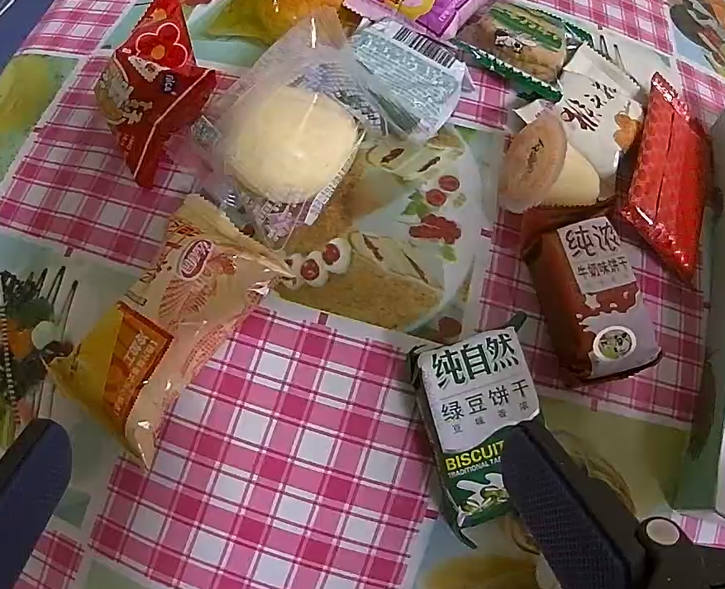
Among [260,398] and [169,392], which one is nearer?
[169,392]

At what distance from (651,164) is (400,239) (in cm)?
13.0

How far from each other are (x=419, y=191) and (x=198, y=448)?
0.470 ft

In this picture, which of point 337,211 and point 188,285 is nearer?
point 188,285

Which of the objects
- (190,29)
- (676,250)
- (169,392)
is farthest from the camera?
(190,29)

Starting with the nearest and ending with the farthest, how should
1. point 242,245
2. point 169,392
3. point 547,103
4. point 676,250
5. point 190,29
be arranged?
point 169,392 → point 242,245 → point 676,250 → point 547,103 → point 190,29

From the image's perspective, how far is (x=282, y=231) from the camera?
20.4 centimetres

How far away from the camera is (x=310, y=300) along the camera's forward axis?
204 millimetres

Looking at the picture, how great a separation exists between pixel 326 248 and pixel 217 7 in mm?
176

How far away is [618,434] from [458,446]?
3.26 inches

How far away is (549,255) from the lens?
195mm

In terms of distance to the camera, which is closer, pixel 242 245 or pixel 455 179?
pixel 242 245

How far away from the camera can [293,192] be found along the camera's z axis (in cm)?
19.1

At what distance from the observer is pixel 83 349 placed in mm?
157

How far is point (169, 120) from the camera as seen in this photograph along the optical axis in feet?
0.662

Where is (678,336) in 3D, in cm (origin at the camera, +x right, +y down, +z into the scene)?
(15.1, 2.1, 20.8)

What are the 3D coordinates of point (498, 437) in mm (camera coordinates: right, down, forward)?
(47, 48, 165)

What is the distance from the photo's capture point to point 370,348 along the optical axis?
19.9cm

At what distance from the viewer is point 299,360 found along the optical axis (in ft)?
0.643

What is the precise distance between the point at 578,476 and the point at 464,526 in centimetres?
9.4

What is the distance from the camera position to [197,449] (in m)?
0.181

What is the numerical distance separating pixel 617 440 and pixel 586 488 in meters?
0.131

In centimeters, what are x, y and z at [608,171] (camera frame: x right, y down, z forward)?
(12.0, -5.7, 22.0)
